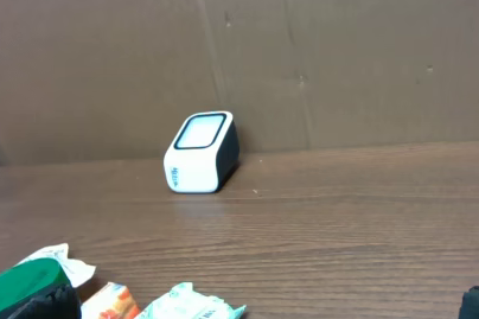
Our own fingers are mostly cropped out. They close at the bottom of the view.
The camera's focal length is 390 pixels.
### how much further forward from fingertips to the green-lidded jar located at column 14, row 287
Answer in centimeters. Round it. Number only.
16

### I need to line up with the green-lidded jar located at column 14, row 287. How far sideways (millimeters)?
210 left

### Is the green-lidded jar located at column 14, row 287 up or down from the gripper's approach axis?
down

